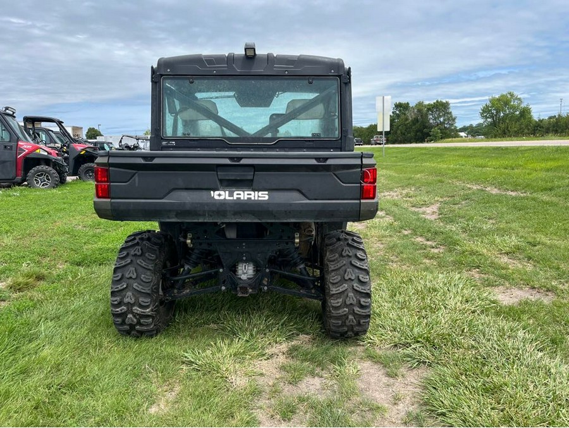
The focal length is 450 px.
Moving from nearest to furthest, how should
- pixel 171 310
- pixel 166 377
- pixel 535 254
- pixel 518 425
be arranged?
pixel 518 425, pixel 166 377, pixel 171 310, pixel 535 254

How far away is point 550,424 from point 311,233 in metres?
2.06

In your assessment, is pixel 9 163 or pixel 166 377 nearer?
pixel 166 377

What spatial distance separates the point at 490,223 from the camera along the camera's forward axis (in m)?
6.91

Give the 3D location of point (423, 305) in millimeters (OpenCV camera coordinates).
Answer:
(1163, 762, 3746)

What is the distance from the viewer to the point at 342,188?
2898 millimetres

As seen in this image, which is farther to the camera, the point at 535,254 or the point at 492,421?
the point at 535,254

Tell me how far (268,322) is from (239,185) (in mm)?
1231

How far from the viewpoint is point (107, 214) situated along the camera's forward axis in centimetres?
295

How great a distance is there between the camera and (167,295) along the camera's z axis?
11.3 feet

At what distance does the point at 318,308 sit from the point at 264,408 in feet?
5.00

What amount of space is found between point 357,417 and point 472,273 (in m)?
2.98

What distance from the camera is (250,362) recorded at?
3002 mm

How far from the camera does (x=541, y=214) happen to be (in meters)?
7.00

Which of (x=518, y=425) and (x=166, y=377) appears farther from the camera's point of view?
(x=166, y=377)

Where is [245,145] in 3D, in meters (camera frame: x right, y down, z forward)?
(-0.32, -0.56, 3.68)

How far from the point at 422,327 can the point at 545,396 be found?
38.7 inches

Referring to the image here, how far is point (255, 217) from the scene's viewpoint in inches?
116

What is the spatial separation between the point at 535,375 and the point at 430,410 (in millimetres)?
684

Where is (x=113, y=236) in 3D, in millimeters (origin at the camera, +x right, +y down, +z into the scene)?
(-2552, 335, 6699)

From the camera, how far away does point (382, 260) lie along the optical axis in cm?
544

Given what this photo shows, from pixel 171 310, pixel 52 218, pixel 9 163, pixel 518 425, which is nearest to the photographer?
pixel 518 425

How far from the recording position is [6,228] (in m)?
6.88
